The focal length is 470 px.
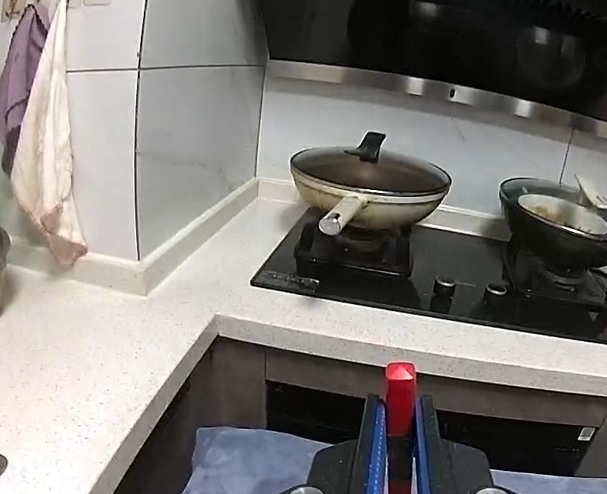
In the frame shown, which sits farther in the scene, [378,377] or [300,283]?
[300,283]

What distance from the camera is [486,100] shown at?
3.302ft

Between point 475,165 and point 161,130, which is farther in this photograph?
point 475,165

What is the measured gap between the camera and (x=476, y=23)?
2.842ft

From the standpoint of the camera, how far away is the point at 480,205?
1157 millimetres

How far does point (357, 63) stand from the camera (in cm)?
103.9

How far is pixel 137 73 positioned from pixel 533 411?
2.692 feet

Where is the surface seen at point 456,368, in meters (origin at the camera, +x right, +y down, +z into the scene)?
(0.229, 0.184, 0.669)

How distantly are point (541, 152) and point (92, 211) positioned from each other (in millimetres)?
1023

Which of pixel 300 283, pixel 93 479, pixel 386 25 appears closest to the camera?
pixel 93 479

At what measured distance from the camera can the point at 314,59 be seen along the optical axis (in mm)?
1060

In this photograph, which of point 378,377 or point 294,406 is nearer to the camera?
point 378,377

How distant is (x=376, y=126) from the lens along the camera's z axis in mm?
1155

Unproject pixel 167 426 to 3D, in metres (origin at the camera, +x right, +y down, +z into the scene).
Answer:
(-0.213, 0.260, 0.649)

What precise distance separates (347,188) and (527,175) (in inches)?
22.37

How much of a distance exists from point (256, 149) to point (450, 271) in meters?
0.616

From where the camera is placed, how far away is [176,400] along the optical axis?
2.210ft

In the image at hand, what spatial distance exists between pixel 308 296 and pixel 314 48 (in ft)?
1.944

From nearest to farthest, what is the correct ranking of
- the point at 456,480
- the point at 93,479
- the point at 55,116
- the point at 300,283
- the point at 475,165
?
the point at 456,480 < the point at 93,479 < the point at 55,116 < the point at 300,283 < the point at 475,165

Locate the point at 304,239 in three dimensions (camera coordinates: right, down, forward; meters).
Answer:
(0.001, -0.015, 0.914)

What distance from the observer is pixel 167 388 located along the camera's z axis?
57.8 cm

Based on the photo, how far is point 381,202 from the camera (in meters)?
0.815

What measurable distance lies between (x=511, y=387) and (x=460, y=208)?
0.606 m
